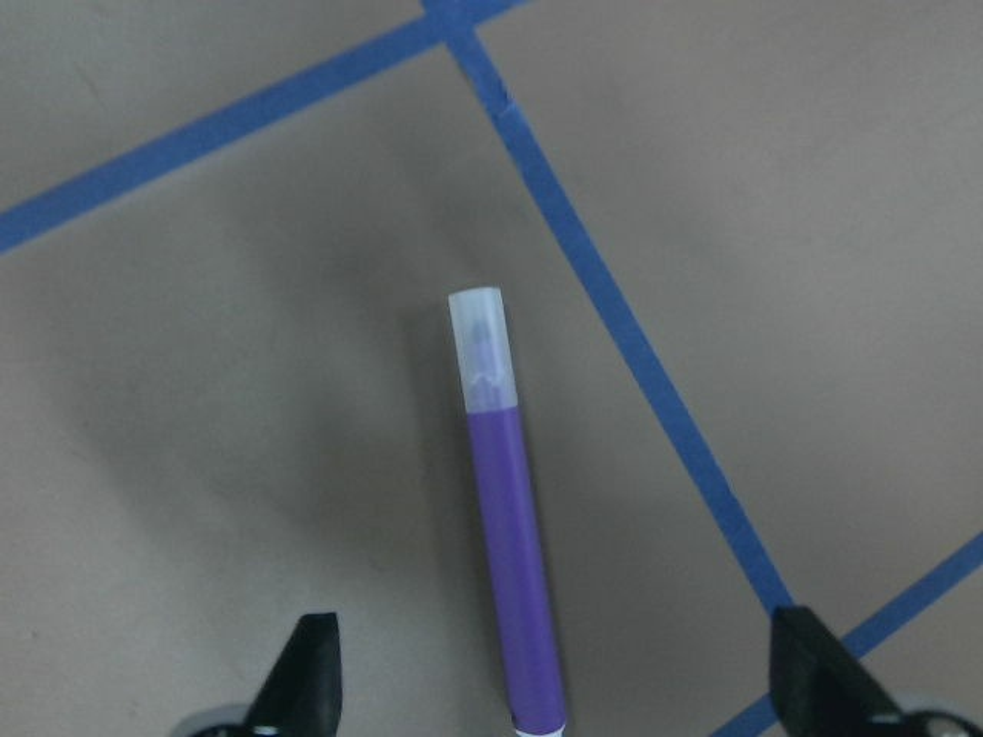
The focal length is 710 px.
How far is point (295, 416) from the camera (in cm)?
20.5
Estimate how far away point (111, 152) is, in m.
0.20
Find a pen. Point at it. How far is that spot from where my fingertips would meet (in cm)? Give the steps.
Where the fingertips would meet: at (550, 626), depth ≈ 16.0 cm
Pen: at (527, 641), depth ≈ 20.9 cm
Ahead = object depth - fingertip depth = 20.9 - 16.0 = 4.9 cm
Right of the fingertips ≈ -0.3 cm
Down from the fingertips ≈ 2.2 cm
Distance = √(ahead² + right² + down²) = √(4.9² + (-0.3)² + 2.2²) = 5.4 cm
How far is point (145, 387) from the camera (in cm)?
19.8
